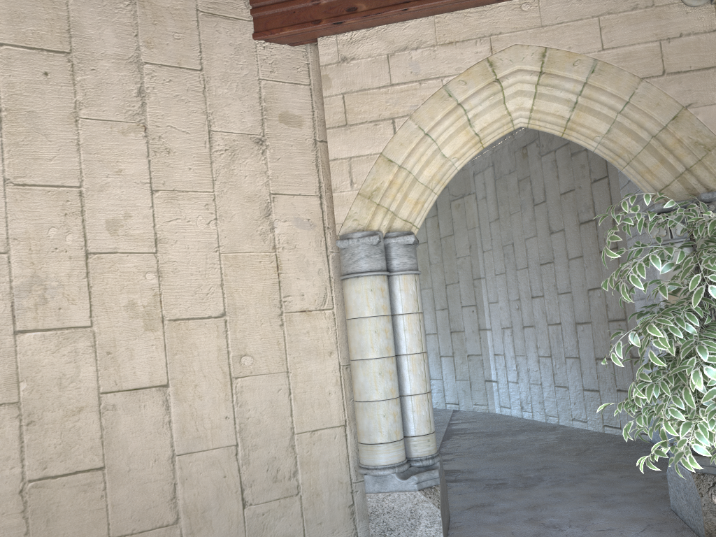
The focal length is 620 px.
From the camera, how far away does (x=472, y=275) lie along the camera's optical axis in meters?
8.36

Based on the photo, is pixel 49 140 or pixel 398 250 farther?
pixel 398 250

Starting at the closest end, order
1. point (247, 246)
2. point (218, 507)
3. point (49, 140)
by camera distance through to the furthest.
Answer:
point (49, 140) < point (218, 507) < point (247, 246)

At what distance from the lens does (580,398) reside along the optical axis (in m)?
6.42

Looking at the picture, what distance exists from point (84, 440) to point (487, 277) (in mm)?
6031

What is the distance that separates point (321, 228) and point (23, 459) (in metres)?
1.92

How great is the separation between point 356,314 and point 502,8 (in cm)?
187

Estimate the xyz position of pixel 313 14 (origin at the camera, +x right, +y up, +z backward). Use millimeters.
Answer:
(-250, 1597, -3494)

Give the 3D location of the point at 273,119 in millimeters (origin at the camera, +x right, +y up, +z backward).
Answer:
(-485, 1026, -3566)

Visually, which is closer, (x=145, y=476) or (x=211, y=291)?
(x=145, y=476)

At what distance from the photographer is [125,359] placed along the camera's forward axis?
9.93 ft

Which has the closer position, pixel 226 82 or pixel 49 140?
pixel 49 140

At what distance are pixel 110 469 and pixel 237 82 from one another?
7.05 feet

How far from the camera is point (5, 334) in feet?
9.12

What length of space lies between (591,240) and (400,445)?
3619mm

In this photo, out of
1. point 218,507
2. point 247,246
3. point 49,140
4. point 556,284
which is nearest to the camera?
point 49,140

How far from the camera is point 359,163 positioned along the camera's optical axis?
3.53 m

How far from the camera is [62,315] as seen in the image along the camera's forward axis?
290 centimetres

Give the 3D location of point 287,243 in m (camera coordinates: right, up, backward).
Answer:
(-0.40, 0.31, -3.53)

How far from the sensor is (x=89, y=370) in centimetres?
294

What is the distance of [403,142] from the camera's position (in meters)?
3.49

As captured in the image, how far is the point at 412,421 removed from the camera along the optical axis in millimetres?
3512

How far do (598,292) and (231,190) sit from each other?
13.3 feet
